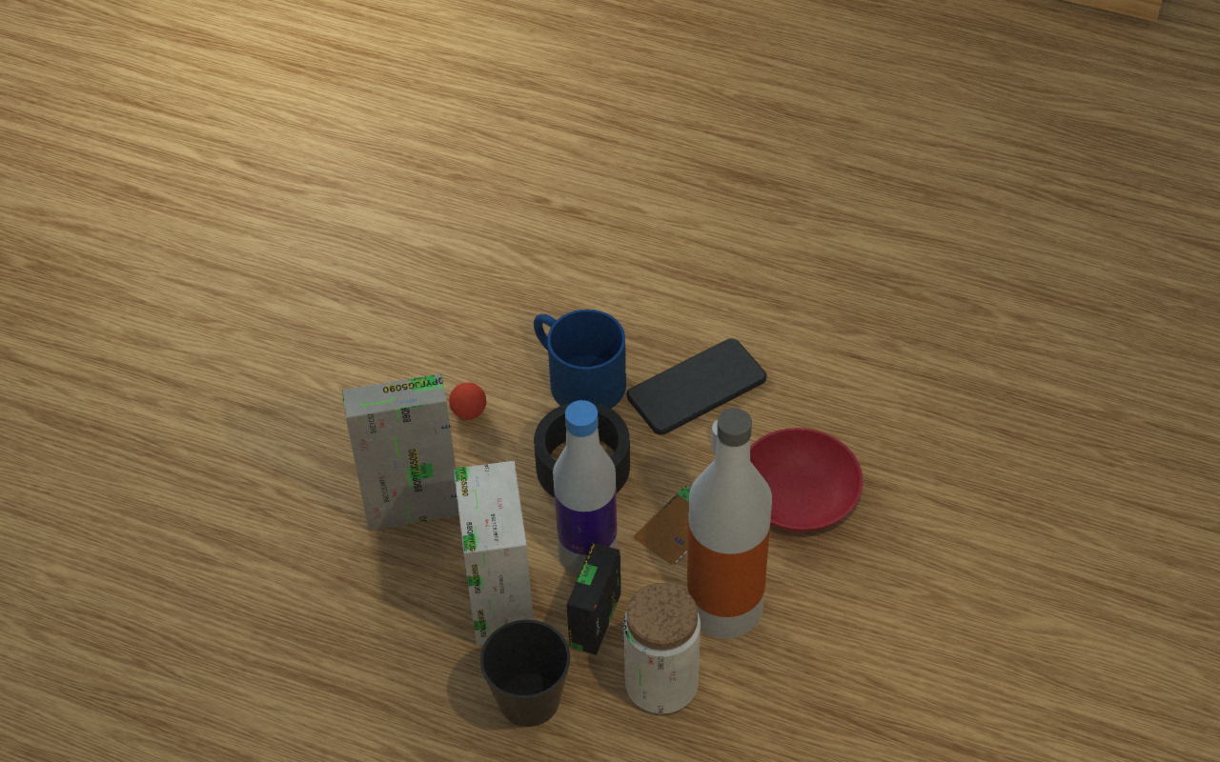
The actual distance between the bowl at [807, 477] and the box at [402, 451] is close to 1.4 feet.
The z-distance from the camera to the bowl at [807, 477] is 6.6 feet.
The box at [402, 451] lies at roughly 6.2 feet from the camera.
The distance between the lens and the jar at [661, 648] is 5.8 feet.
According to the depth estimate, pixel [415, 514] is 6.5 feet from the camera.
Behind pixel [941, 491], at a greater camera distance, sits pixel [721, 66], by 1.3 feet.
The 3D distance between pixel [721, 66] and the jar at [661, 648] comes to 3.0 feet.
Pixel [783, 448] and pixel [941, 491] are 0.6 feet apart.
